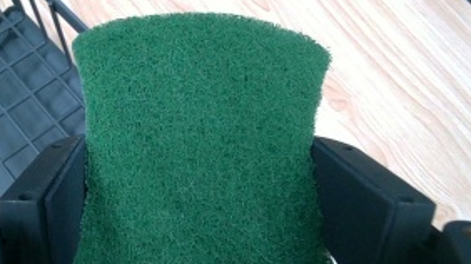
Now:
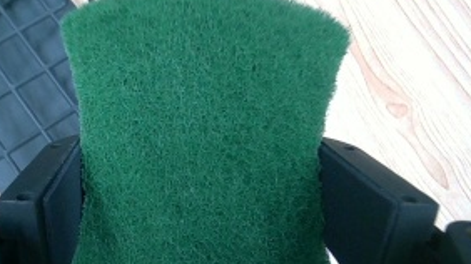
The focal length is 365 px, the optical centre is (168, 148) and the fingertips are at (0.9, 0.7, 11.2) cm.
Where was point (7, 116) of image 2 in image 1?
[1, 132]
